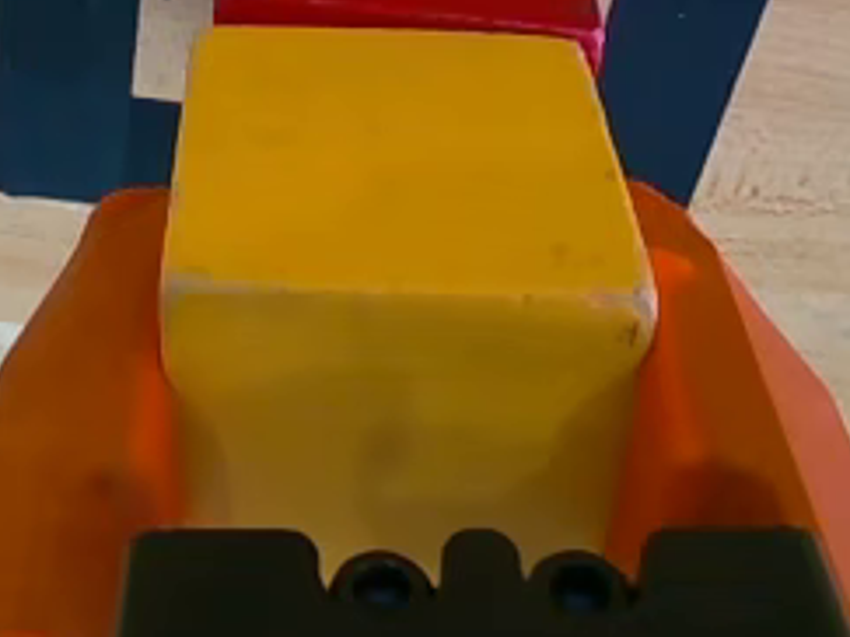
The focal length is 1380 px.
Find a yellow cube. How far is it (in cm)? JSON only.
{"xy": [407, 281], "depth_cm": 11.3}
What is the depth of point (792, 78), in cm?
18.6
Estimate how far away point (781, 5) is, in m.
0.179
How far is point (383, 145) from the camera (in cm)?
12.4
